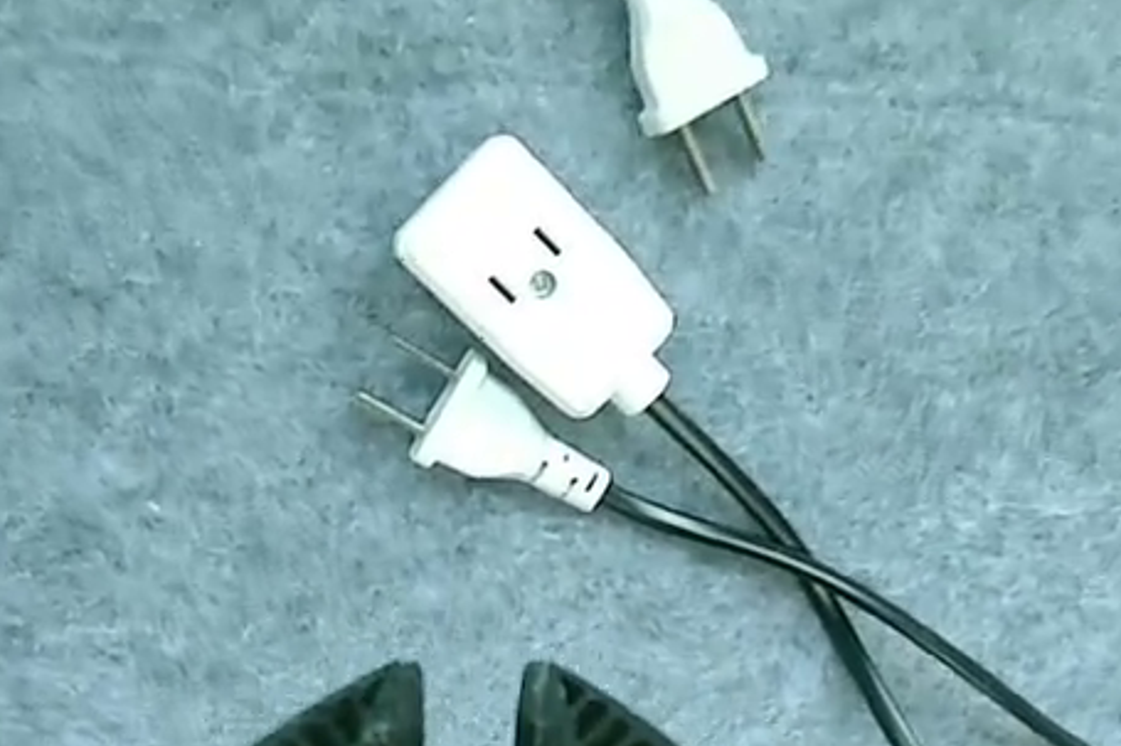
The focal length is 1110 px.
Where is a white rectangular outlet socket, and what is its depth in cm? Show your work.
Position in the image: (506, 244)
Opposite edges: (442, 185), (629, 371)
Apparent span = √((629 − 442)² + (371 − 185)²) = 264 px
Real span ≈ 4.8 cm
Distance = focal length × real span / apparent span = 1110 × 4.8 / 264 = 20.2 cm
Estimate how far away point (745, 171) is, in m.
0.223
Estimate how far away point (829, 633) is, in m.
0.241
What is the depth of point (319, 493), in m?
0.226
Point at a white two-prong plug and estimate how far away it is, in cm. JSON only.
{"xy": [696, 67], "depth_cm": 20.5}
